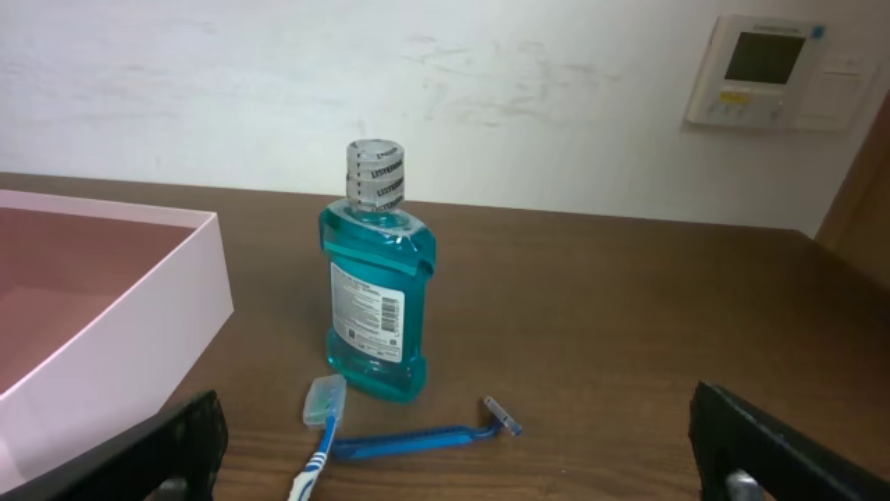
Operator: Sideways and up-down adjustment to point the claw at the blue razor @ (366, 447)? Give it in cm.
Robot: left by 4.6 cm; down by 15.1 cm
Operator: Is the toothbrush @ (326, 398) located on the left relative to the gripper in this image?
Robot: yep
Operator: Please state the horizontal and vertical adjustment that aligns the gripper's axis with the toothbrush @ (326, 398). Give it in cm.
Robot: left by 7.8 cm; down by 14.5 cm
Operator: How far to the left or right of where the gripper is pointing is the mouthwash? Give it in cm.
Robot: left by 3.6 cm
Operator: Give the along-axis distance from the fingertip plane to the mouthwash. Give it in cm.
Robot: roughly 16.0 cm
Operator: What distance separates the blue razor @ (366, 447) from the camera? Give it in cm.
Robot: roughly 27.1 cm
